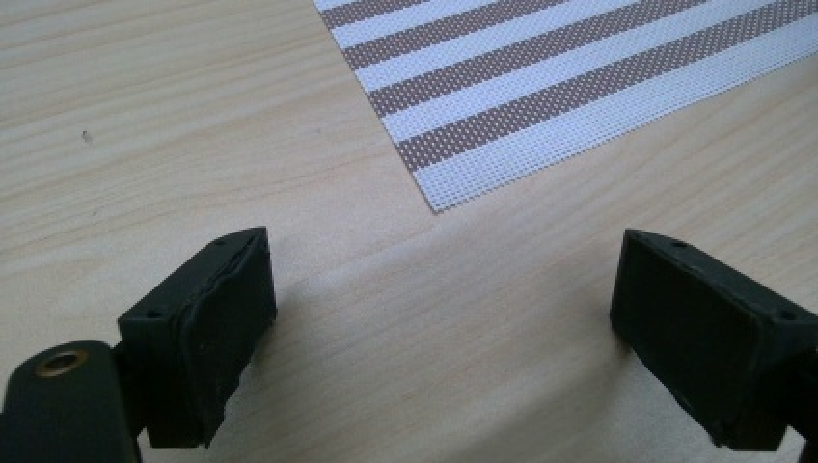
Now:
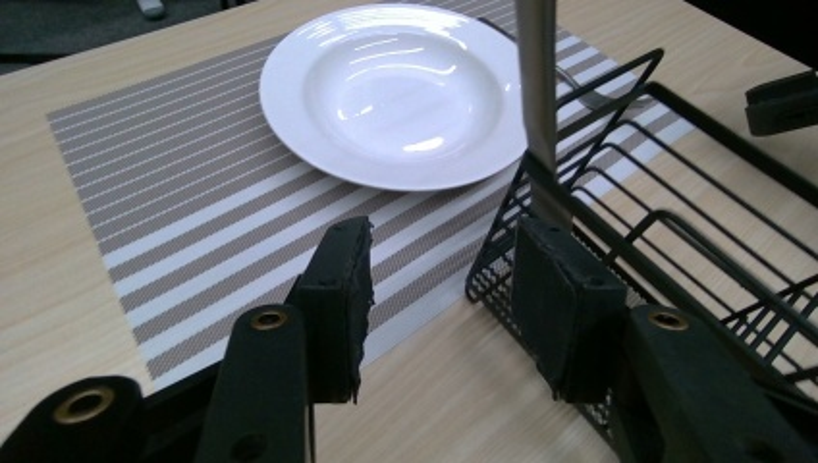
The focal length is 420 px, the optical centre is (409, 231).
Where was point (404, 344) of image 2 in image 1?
[759, 85]
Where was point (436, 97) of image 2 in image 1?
out of view
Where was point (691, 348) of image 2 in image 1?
on the gripper
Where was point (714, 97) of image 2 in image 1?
out of view
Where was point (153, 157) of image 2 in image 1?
out of view
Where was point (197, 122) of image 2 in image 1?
out of view
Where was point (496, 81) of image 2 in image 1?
out of view
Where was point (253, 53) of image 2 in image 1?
out of view
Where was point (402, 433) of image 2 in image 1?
[785, 203]
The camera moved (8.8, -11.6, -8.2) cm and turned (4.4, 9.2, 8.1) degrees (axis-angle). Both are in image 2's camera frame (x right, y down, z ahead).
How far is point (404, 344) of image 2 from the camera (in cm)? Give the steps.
In image 1: (759, 85)
Lens distortion: small
With the camera's turn undone = (759, 85) rotated by (-4.4, -9.2, -8.1) degrees = (633, 96)
Shift in y = 96 − 344 = -248 px
Pixels from centre = 96 − 231 = -135 px
Depth = (focal length × move down − pixels from centre × move ahead) / shift = (420 × (-11.6) − (-135) × (-8.2)) / (-248) = (-4872 − 1107) / (-248) = -5979 / (-248) = 24.1 cm
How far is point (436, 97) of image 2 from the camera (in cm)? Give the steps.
In image 1: out of view, so can't triangulate
Depth ≈ 34.7 cm
